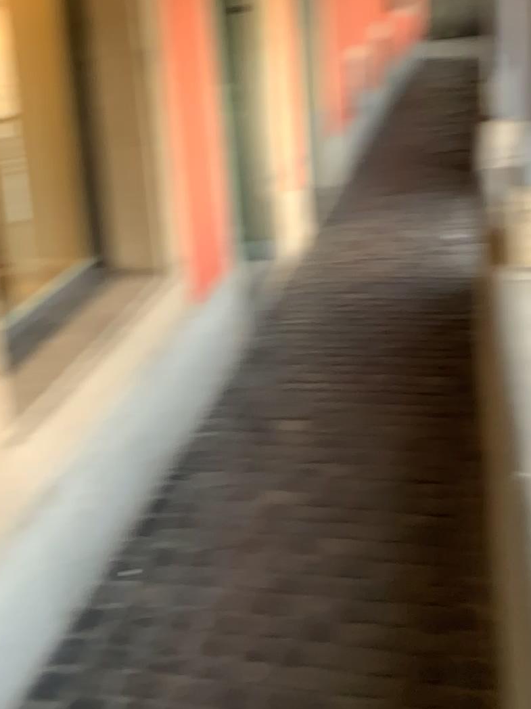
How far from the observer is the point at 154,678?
232 centimetres

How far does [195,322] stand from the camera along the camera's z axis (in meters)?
3.56

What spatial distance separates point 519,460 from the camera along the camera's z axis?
162cm

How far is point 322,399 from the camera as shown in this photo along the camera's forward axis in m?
3.68

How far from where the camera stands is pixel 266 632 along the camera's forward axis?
2.45m

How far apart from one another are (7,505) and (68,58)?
1643 mm

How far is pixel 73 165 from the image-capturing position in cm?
341

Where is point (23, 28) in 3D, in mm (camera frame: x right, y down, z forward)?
(-771, -1035, 3309)

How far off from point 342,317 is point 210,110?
1.17 m

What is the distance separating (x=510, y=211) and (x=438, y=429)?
3.44 ft

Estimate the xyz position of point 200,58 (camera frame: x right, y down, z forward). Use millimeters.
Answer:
(-217, -992, 3537)

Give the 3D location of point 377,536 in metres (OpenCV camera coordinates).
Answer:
(0.29, 0.46, 2.81)

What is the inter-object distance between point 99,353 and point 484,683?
1215 mm

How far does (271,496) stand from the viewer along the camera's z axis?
305 cm

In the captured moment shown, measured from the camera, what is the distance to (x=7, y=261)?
11.3 ft

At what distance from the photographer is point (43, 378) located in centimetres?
258
